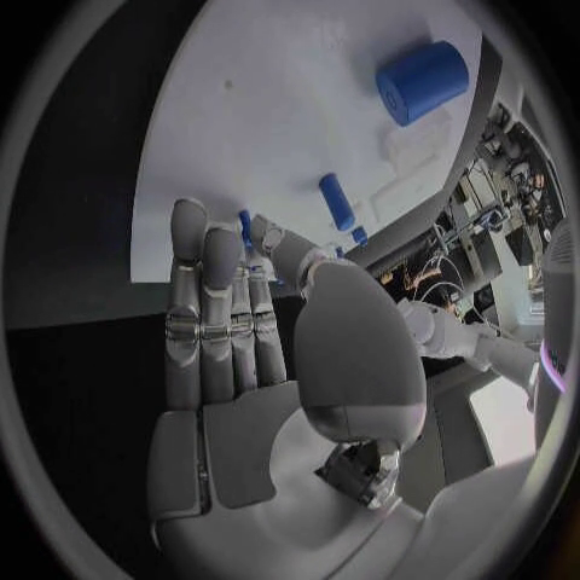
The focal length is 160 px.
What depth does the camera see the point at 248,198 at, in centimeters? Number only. 12.8
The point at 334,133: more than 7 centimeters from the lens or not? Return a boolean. True
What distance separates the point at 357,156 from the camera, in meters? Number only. 0.122
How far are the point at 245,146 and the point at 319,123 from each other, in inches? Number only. 2.0
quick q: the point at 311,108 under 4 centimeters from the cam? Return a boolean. False
